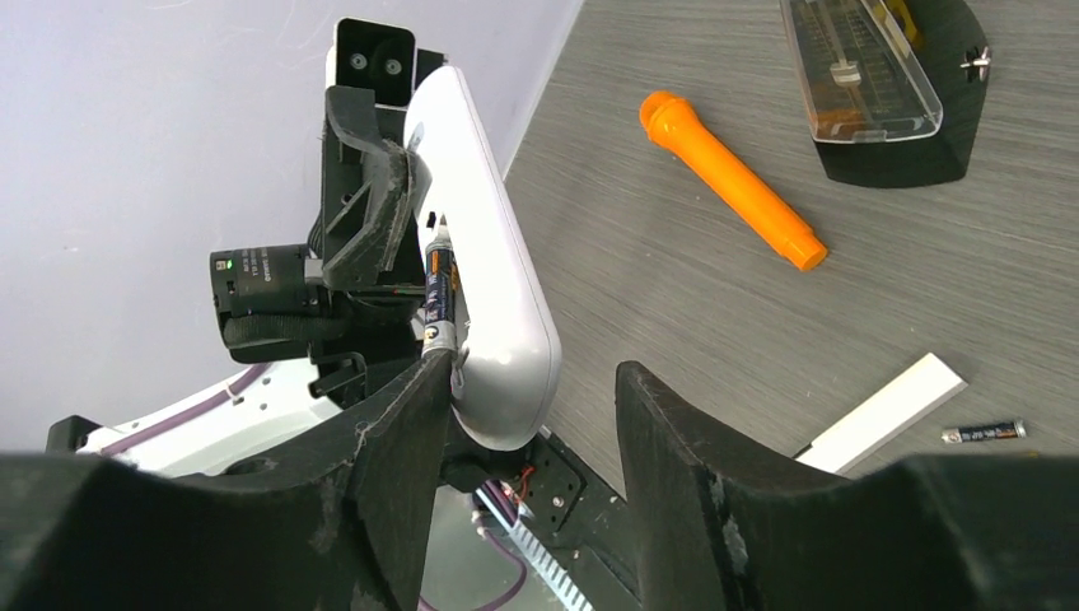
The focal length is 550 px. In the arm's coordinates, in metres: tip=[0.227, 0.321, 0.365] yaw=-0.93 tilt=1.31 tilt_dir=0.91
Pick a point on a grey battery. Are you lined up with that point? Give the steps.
Grey battery: pixel (1009, 429)
Where the gripper would land if lowered vertically: (531, 369)
Error right in the picture ≈ 0.073 m
Error up in the picture ≈ 0.004 m
Picture right, in the arm's axes = (cos(yaw), sin(yaw)) = (cos(-0.93), sin(-0.93)) = (0.598, -0.802)
Picture up, in the arm's axes = (-sin(yaw), cos(yaw)) = (0.802, 0.598)
Move = error right × picture right + error up × picture up = 0.073 × (0.598, -0.802) + 0.004 × (0.802, 0.598) = (0.047, -0.056) m
Target = tip + move = (0.227, 0.321) + (0.047, -0.056) = (0.274, 0.265) m
Length of the move = √(0.047² + (-0.056)²) = 0.073 m
Lined up (within 0.02 m)? 0.073 ≥ 0.02, so no
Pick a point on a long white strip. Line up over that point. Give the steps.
Long white strip: pixel (926, 385)
Where the gripper would land if lowered vertically: (531, 369)
Error right in the picture ≈ 0.040 m
Error up in the picture ≈ 0.033 m (measured parallel to the ground, though from here the point appears below the landing spot)
Picture right, in the arm's axes = (cos(yaw), sin(yaw)) = (cos(-0.93), sin(-0.93)) = (0.598, -0.802)
Picture up, in the arm's axes = (-sin(yaw), cos(yaw)) = (0.802, 0.598)
Move = error right × picture right + error up × picture up = 0.040 × (0.598, -0.802) + 0.033 × (0.802, 0.598) = (0.050, -0.012) m
Target = tip + move = (0.227, 0.321) + (0.050, -0.012) = (0.277, 0.309) m
Length of the move = √(0.050² + (-0.012)²) = 0.051 m
Already lined up (within 0.02 m)? 0.051 ≥ 0.02, so no
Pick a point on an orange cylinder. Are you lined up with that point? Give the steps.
Orange cylinder: pixel (676, 130)
Where the gripper would land if lowered vertically: (531, 369)
Error right in the picture ≈ -0.110 m (measured parallel to the ground, though from here the point appears right of the landing spot)
Error up in the picture ≈ 0.286 m
Picture right, in the arm's axes = (cos(yaw), sin(yaw)) = (cos(-0.93), sin(-0.93)) = (0.598, -0.802)
Picture up, in the arm's axes = (-sin(yaw), cos(yaw)) = (0.802, 0.598)
Move = error right × picture right + error up × picture up = -0.110 × (0.598, -0.802) + 0.286 × (0.802, 0.598) = (0.164, 0.259) m
Target = tip + move = (0.227, 0.321) + (0.164, 0.259) = (0.391, 0.580) m
Length of the move = √(0.164² + 0.259²) = 0.307 m
Lined up (within 0.02 m)? 0.307 ≥ 0.02, so no
